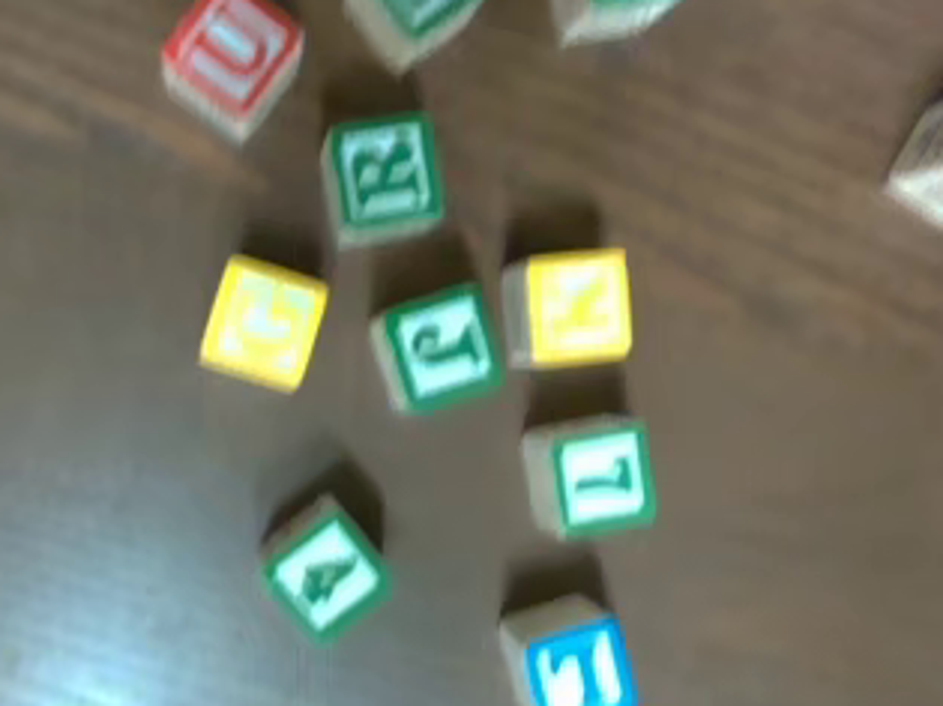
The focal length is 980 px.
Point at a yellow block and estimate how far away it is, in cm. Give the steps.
Position in the image: (573, 282)
Edge pixels: (574, 251), (583, 362)
Apparent size = sqrt((583 - 574)**2 + (362 - 251)**2) = 111 px
Real size ~ 3.2 cm
Distance = focal length * real size / apparent size = 980 * 3.2 / 111 = 28.3 cm
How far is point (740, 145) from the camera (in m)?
0.320
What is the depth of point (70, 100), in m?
0.298
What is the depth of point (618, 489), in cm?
29.2
